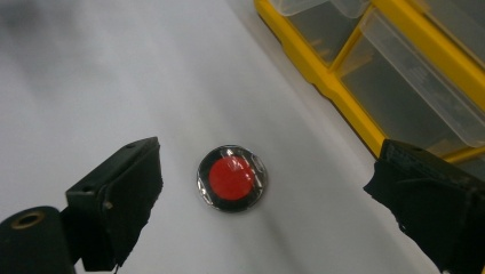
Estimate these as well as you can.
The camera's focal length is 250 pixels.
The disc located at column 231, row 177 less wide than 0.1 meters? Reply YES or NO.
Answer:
YES
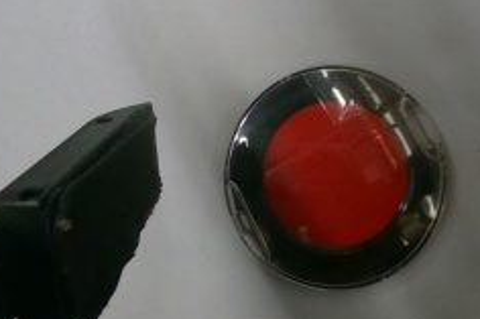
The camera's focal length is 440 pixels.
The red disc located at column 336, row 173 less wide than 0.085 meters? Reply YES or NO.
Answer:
YES
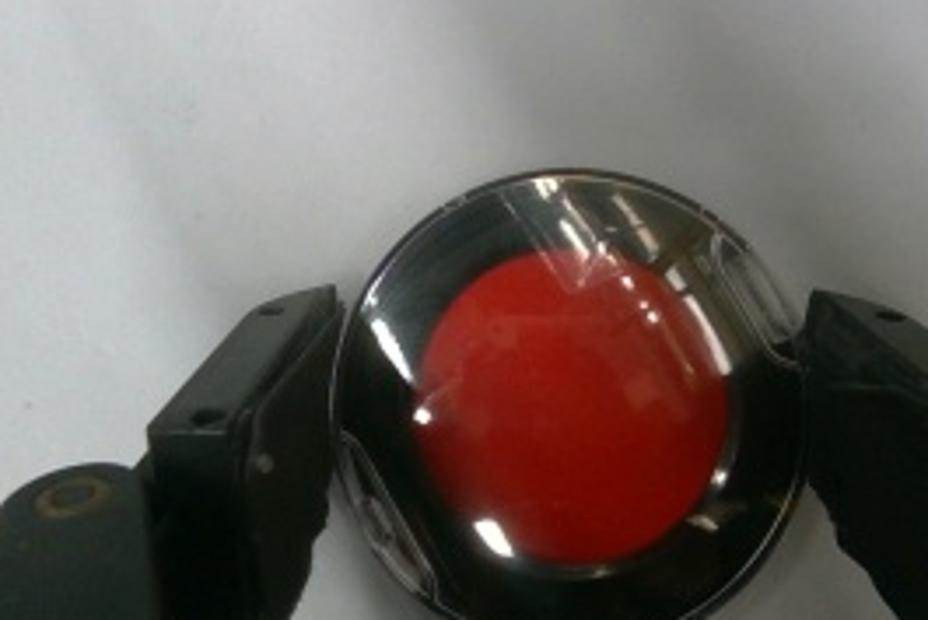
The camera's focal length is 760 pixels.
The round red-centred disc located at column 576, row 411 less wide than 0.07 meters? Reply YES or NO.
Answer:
YES
